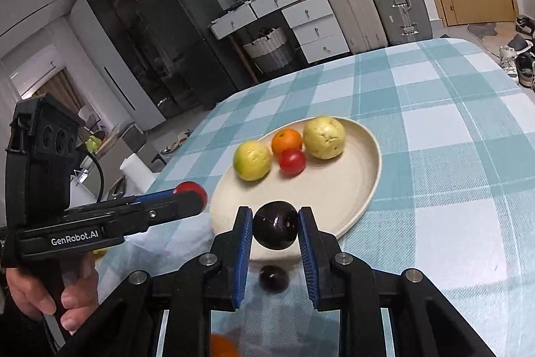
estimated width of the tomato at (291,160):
0.030 m
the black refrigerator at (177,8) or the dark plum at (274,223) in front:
the dark plum
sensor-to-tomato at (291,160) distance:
0.261 m
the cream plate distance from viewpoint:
0.227 m
